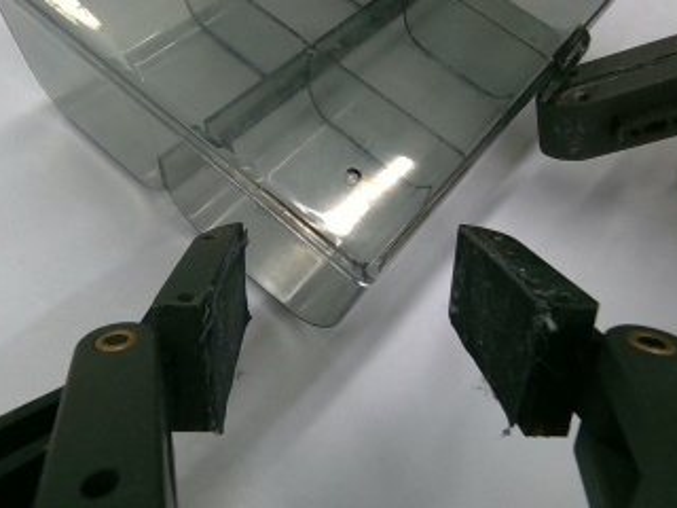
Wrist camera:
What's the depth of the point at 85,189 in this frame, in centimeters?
13.3 centimeters or so.

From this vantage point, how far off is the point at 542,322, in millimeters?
66 millimeters or so.

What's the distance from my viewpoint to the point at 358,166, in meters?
About 0.154 meters.

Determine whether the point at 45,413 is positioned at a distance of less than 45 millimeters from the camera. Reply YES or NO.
NO

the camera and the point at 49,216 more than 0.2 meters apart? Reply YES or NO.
NO

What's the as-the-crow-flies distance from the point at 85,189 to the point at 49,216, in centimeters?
Approximately 1.3 centimeters.

